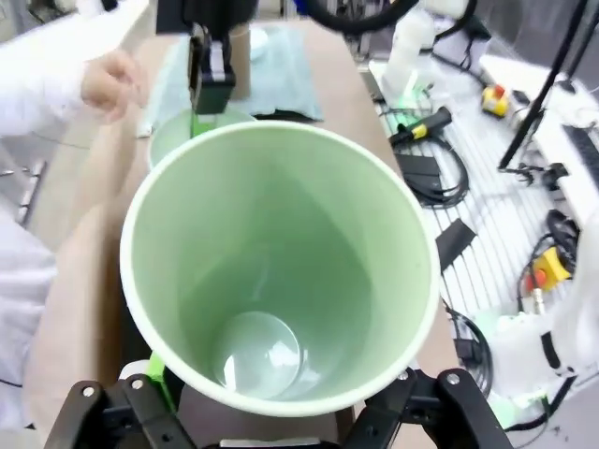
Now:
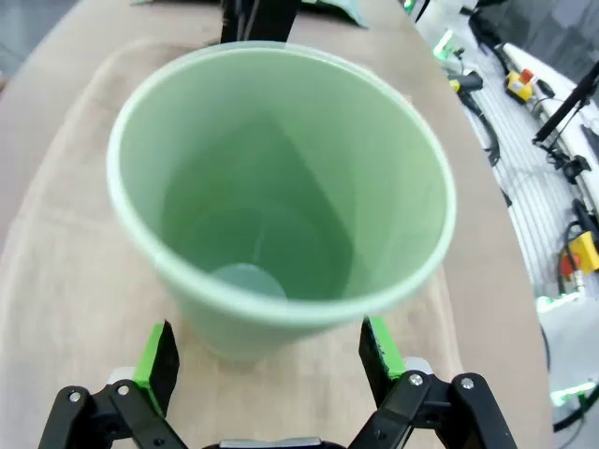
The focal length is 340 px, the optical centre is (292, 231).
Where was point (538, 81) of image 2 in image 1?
[513, 92]
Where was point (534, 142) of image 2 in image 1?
[498, 169]
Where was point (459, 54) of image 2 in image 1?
[427, 91]
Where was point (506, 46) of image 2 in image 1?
[481, 59]
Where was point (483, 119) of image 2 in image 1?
[454, 153]
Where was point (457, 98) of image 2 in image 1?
[399, 171]
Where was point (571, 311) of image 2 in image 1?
[516, 332]
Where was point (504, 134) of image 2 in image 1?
[476, 161]
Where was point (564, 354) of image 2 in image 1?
[511, 368]
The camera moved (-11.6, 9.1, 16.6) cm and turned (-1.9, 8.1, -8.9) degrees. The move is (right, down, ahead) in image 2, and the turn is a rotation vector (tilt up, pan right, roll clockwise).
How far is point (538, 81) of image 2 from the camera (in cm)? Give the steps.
Match in image 1: (513, 92)
Lens distortion: too large to triangulate
Estimated depth ≈ 76.8 cm
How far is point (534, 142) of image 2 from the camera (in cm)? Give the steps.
Match in image 1: (498, 169)
Lens distortion: too large to triangulate
Estimated depth ≈ 57.7 cm
